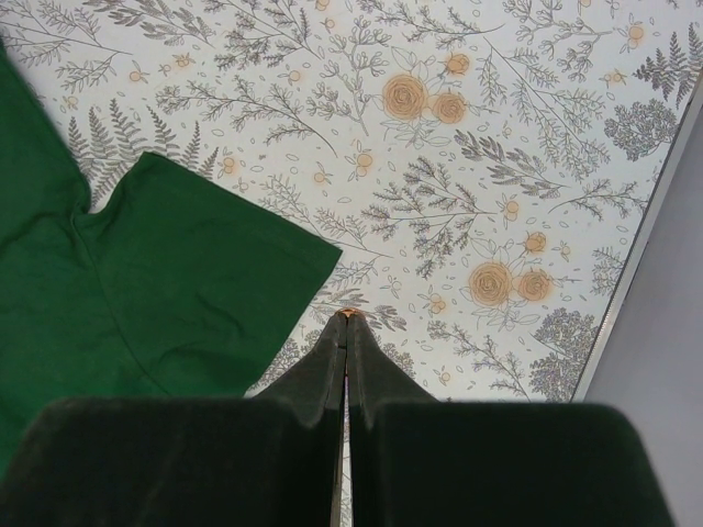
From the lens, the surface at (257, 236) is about 14.6 in away.
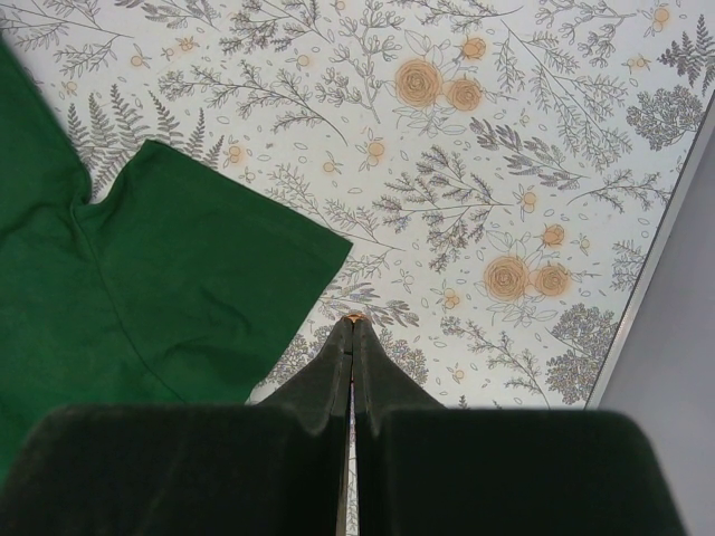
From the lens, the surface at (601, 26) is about 14.6 in away.
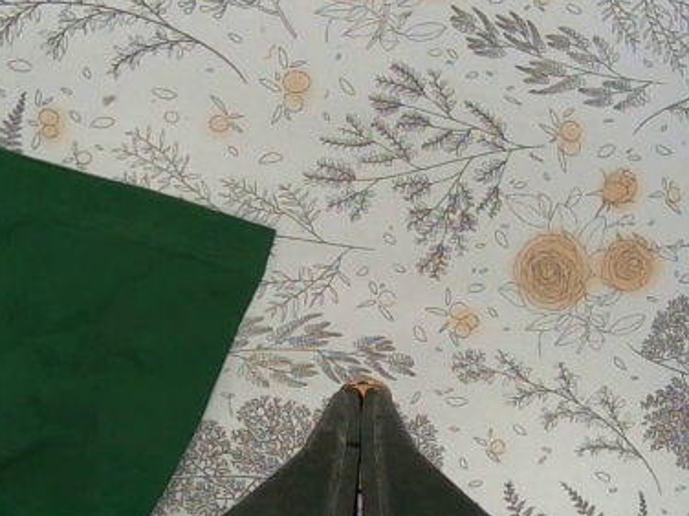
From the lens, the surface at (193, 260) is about 13.6 in away.
